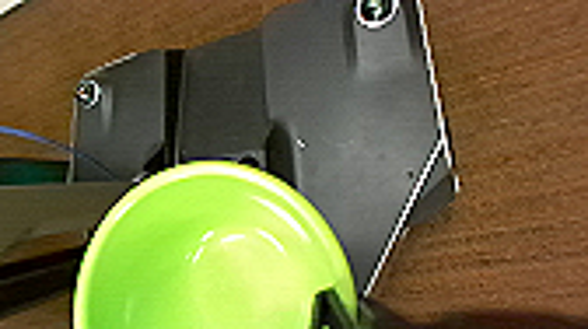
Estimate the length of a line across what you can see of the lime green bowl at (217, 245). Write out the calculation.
Actual span: about 11.3 cm
Endpoints: (89, 245), (341, 245)
Span in the image = 341 - 89 = 252 px
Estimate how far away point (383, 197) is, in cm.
39.3
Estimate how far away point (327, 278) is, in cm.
13.8
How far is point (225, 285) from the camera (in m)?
0.166
